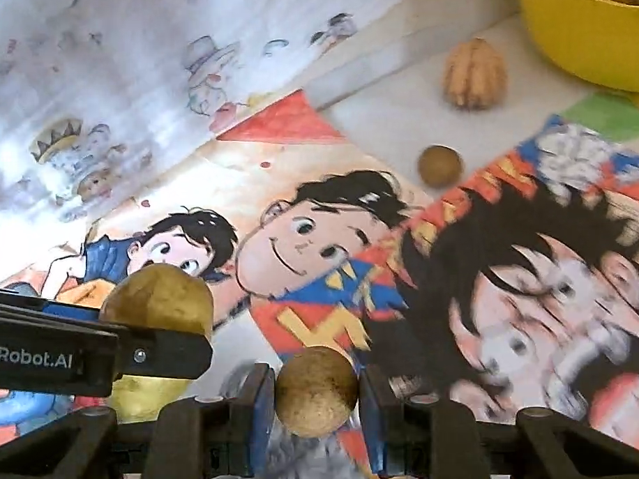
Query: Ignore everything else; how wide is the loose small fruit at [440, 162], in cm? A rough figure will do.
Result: 3 centimeters
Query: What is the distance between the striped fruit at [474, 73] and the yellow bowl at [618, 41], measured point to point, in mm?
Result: 110 millimeters
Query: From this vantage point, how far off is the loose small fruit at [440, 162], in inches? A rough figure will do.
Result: 13 inches
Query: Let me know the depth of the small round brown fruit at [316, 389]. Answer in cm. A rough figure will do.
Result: 13 centimeters
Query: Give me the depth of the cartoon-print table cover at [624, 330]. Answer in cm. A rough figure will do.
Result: 23 centimeters
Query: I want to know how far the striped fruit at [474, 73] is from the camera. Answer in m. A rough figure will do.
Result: 0.35 meters
